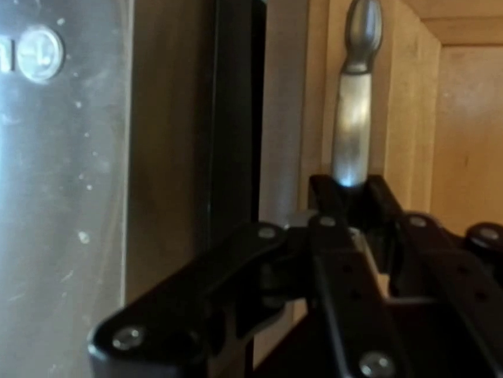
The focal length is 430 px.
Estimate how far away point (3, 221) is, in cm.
15.6
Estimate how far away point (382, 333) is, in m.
0.07
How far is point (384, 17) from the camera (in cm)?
16.9
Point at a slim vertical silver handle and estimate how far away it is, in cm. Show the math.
Pixel: (351, 144)
Opposite edges: (339, 87), (371, 91)
Size in the image = sqrt((371 - 339)^2 + (91 - 87)^2) = 32 px
Actual size: about 1.3 cm
Distance = focal length * actual size / size in the image = 430 * 1.3 / 32 = 17.5 cm
